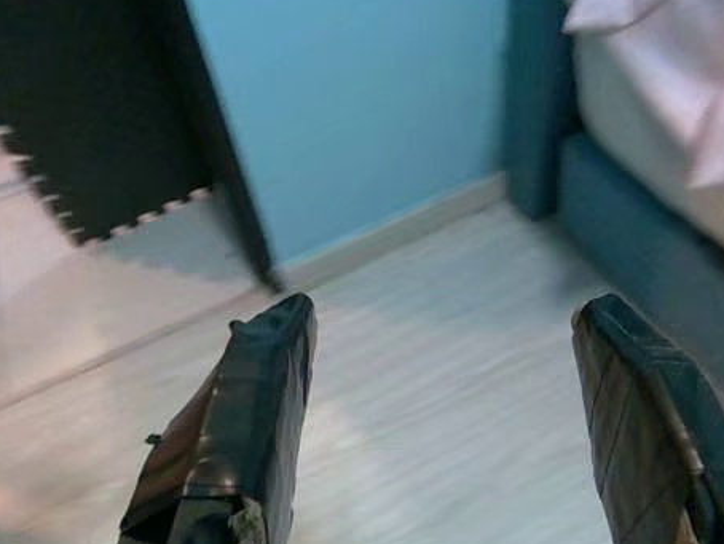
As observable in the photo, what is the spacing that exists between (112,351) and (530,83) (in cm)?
75.4

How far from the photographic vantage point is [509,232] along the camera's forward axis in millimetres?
1064

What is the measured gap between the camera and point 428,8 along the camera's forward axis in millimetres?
799

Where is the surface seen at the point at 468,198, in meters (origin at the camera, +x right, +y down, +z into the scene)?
(0.174, -0.121, 1.057)

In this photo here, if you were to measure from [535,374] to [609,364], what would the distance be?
33.43 inches

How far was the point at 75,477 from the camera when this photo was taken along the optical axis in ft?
3.00

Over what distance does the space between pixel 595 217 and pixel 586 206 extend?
0.02 metres

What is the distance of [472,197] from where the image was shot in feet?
3.47

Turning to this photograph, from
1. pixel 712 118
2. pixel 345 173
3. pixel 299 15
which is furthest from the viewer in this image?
pixel 345 173

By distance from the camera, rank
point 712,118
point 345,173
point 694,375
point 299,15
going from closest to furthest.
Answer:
point 694,375
point 712,118
point 299,15
point 345,173

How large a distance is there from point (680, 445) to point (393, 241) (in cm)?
98.3

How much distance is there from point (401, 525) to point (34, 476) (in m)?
0.52

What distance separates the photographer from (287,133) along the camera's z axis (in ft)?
2.77

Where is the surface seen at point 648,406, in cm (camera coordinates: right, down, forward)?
(3.3, 1.5, 7.5)

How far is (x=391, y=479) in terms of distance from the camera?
84.4 cm

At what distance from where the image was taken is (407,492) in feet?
2.73

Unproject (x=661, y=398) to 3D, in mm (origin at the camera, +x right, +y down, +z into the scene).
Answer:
(34, 14, 73)

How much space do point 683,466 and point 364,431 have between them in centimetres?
84.5

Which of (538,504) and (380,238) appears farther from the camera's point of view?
(380,238)

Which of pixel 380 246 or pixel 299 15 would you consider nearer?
pixel 299 15

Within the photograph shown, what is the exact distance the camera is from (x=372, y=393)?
3.028 ft

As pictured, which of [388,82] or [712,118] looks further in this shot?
[388,82]

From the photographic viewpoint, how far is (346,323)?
100.5 centimetres
